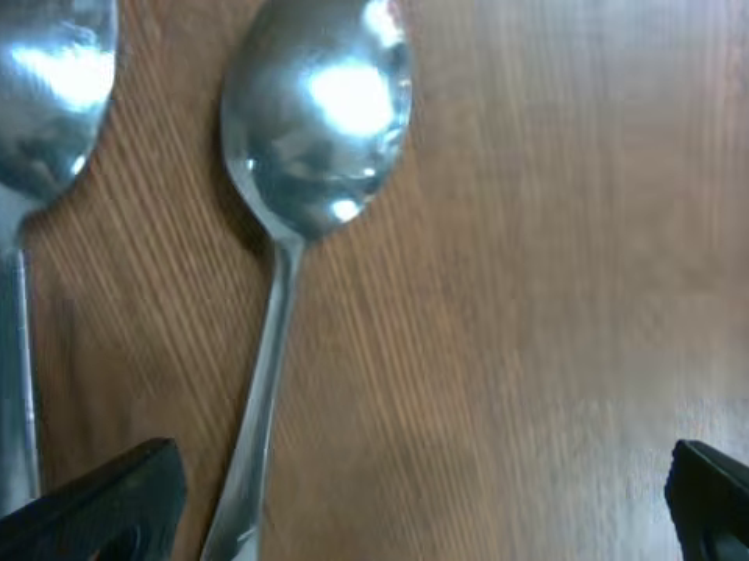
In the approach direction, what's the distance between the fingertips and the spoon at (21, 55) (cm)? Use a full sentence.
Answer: The spoon at (21, 55) lies ahead of the gripper tips, along the gripper axis, by 4.8cm.
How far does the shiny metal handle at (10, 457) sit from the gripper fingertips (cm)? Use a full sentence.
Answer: The shiny metal handle at (10, 457) lies roughly 12.6cm from the fingertips.
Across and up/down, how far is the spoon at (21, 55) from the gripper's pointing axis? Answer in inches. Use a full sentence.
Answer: Aligning the claw with the spoon at (21, 55) in gripper coordinates takes 3.5in to the left and 2.8in up.
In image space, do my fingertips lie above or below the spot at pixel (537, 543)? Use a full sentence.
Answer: In the picture, the fingertips are above the spot at pixel (537, 543).
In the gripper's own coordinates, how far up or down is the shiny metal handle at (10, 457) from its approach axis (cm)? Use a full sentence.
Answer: The up/down move of the end effector in its own frame that lines it up with the shiny metal handle at (10, 457) is 3.4cm down.
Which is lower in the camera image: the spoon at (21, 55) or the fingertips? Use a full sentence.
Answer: In the camera image, the fingertips appear lower than the spoon at (21, 55).
